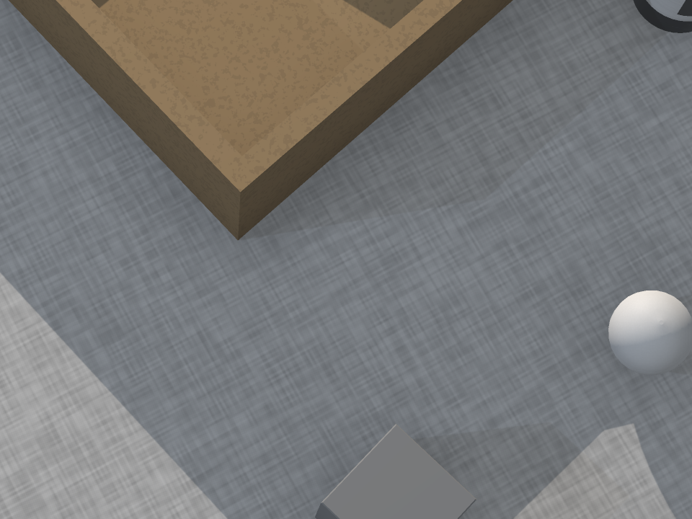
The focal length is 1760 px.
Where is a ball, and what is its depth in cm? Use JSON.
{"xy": [651, 332], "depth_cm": 80.8}
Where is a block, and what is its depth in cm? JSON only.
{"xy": [396, 486], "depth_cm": 77.0}
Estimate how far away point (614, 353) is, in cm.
82.8
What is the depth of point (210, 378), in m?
0.827
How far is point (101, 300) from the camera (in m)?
0.833
